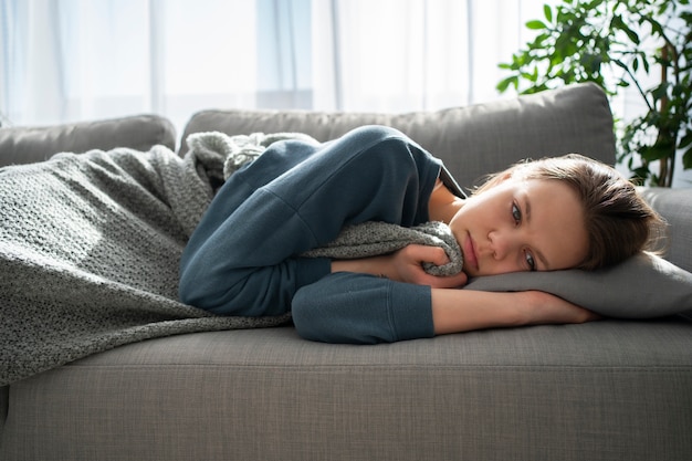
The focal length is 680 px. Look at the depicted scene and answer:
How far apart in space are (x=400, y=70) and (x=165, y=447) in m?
1.97

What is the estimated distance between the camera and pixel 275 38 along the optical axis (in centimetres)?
270

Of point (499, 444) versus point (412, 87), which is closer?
point (499, 444)

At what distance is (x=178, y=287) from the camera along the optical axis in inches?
52.6

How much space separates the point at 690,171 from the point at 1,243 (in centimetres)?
226

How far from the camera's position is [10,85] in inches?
113

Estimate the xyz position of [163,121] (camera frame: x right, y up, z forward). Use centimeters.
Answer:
(-52, 31, 192)

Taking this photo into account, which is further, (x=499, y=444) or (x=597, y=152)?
(x=597, y=152)

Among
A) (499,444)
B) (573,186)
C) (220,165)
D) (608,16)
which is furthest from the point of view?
(608,16)

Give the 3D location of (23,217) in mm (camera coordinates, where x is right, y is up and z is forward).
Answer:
(-573, 24, 1211)

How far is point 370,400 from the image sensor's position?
3.20ft

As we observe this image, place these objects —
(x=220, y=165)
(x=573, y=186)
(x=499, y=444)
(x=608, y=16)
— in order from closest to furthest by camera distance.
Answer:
(x=499, y=444) → (x=573, y=186) → (x=220, y=165) → (x=608, y=16)

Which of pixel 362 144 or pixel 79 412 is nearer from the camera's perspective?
pixel 79 412

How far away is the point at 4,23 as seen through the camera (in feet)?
9.35

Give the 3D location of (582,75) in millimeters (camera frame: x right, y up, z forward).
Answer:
(751, 492, 2164)

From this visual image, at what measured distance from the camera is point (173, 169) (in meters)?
1.49

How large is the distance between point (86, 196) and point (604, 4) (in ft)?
6.89

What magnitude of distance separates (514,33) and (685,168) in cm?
88

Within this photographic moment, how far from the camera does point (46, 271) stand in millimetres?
1121

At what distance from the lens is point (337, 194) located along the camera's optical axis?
1209 millimetres

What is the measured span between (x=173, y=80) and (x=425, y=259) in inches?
75.5

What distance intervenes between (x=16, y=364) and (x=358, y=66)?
1.92m

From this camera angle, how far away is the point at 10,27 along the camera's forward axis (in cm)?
285
